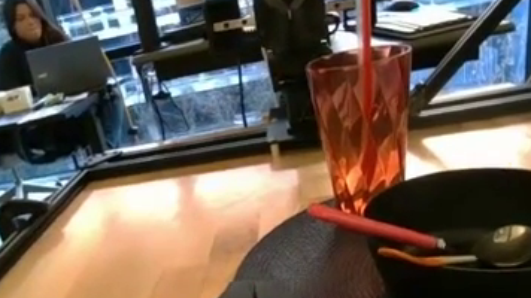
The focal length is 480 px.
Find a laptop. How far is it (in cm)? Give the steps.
Position in the image: (67, 64)
Endpoints: (34, 76), (105, 61)
Size in pixels = √((105 - 34)² + (76 - 61)²) = 73 px
Physical size ≈ 34.5 cm
Distance = focal length · physical size / size in pixels = 480 · 34.5 / 73 = 226.8 cm
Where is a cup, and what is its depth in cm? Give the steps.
Position in the image: (366, 143)
Endpoints: (321, 138), (406, 124)
Size in pixels = √((406 - 321)² + (138 - 124)²) = 86 px
Physical size ≈ 7.5 cm
Distance = focal length · physical size / size in pixels = 480 · 7.5 / 86 = 41.9 cm
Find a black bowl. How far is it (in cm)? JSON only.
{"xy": [455, 206], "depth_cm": 41.7}
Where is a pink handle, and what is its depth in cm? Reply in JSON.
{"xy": [328, 215], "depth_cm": 34.0}
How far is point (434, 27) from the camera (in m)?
0.965
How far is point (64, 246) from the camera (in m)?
0.593
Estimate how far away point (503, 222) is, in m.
0.403
